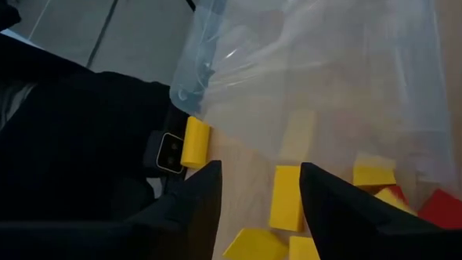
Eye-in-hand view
**Question:** how much do we shift the wrist sideways to center the fingers on the yellow block @ <286, 215>
Use metres. Reply in plain English.
**Answer:** The lateral move that lines the hand up with the yellow block @ <286, 215> is 0.037 metres right.

**Question:** how much further does the gripper need to advance to be level with the red block @ <445, 211>
Use metres. Reply in plain English.
**Answer:** The remaining forward travel before the fingers are even with the red block @ <445, 211> is 0.039 metres.

**Question:** Find the gripper-frame vertical offset from the pointing axis to the yellow block @ <286, 215>. Use metres. Reply in plain English.
**Answer:** Seen from the wrist camera, the yellow block @ <286, 215> sits off the gripper axis vertically, at 0.104 metres down.

**Question:** The yellow block @ <286, 215>: how far in front of the fingers, along the direction the hand points in metres? Reply in plain English.
**Answer:** The axial distance from the jaws to the yellow block @ <286, 215> is 0.097 metres.

**Question:** what in-plane offset gets the end effector aligned with the red block @ <445, 211> in the wrist cam view
Use metres. Reply in plain English.
**Answer:** The horizontal and vertical correction to target the red block @ <445, 211> is 0.127 metres right and 0.053 metres down.

